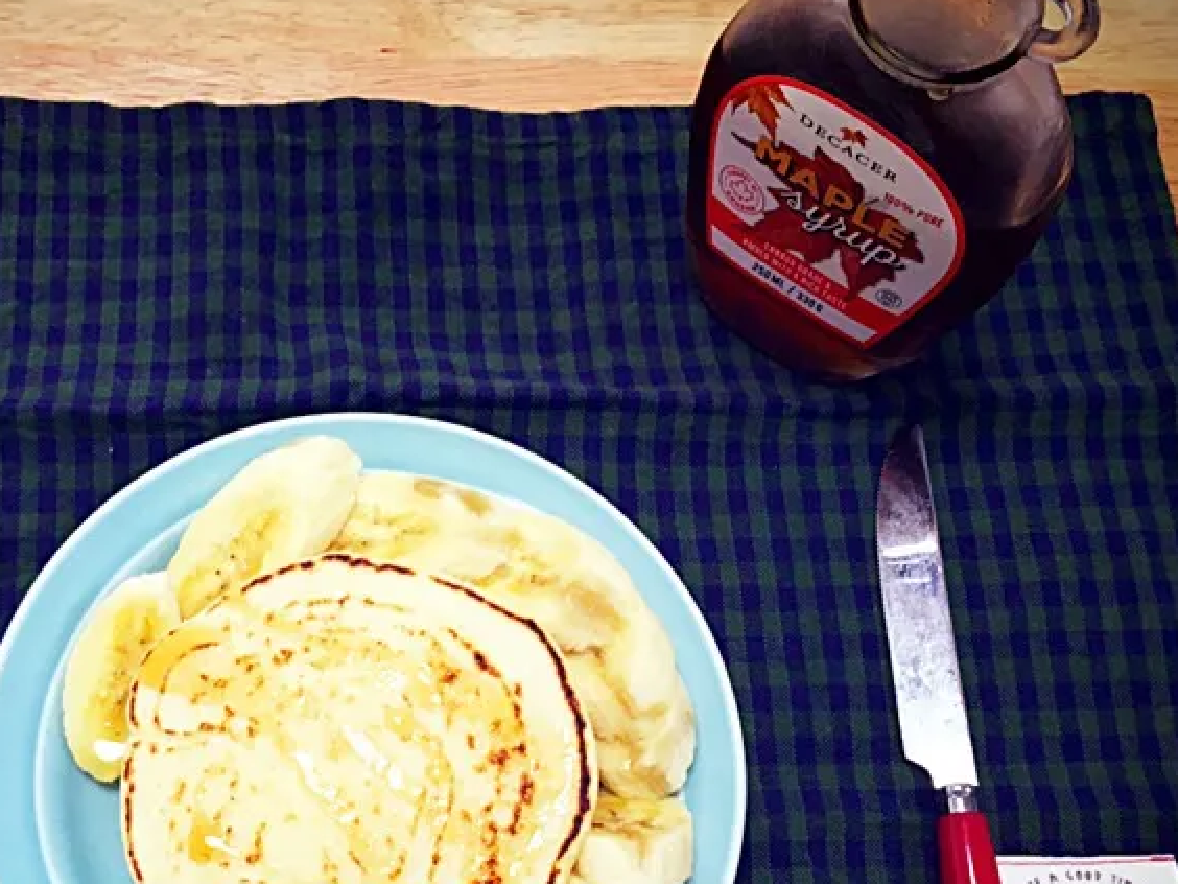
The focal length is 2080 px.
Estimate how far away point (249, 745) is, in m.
0.523
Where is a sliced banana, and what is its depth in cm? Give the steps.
Position in the image: (554, 602)
Opposite edges: (374, 473), (692, 740)
Size in the image = sqrt((692 - 374)**2 + (740 - 473)**2) = 415 px
Physical size ~ 10.8 cm
Distance = focal length * physical size / size in the image = 2080 * 10.8 / 415 = 54.1 cm
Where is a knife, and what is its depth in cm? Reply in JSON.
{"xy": [963, 868], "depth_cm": 54.9}
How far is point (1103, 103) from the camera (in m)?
0.651
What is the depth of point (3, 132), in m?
0.642
